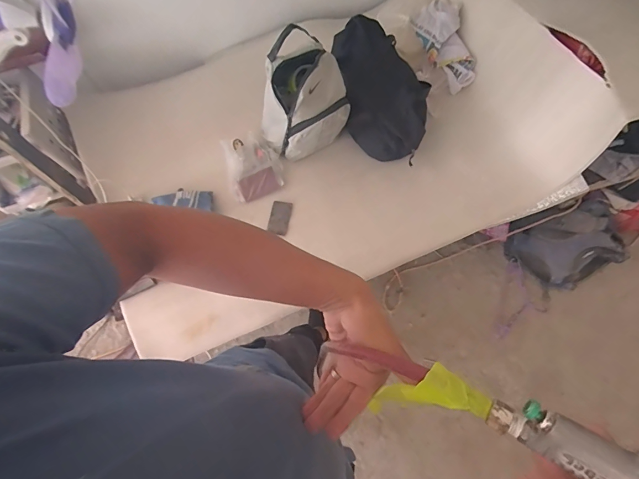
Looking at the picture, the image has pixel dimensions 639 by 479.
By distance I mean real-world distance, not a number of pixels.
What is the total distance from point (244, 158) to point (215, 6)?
606mm

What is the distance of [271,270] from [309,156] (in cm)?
80.0

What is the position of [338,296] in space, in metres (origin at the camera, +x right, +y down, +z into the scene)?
(0.021, 0.063, 0.392)

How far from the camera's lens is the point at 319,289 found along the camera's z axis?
1.310 ft

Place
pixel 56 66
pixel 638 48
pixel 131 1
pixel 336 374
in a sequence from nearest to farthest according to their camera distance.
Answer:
pixel 336 374 → pixel 56 66 → pixel 638 48 → pixel 131 1

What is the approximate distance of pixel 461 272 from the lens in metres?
1.427

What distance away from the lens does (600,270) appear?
132.8cm

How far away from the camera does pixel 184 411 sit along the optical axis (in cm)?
27.4

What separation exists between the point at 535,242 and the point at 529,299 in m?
0.223

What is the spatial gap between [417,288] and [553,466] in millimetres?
1174

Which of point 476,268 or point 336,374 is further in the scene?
point 476,268

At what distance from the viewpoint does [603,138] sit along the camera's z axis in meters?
0.859

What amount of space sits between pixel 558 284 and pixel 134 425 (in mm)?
1482

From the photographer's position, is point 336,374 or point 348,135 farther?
point 348,135

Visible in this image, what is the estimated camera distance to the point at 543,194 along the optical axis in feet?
3.264

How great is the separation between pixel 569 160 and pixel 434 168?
1.143 ft

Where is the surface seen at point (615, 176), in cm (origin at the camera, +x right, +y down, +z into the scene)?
(87.7, -18.7, 103.6)

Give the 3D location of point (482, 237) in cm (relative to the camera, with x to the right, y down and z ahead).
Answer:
(65.8, -0.7, 141.8)

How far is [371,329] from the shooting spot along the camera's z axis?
0.377 m

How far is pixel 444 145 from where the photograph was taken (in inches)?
43.72

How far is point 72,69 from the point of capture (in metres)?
0.657

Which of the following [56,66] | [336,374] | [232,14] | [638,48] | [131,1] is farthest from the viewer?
[232,14]

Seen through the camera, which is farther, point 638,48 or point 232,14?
point 232,14
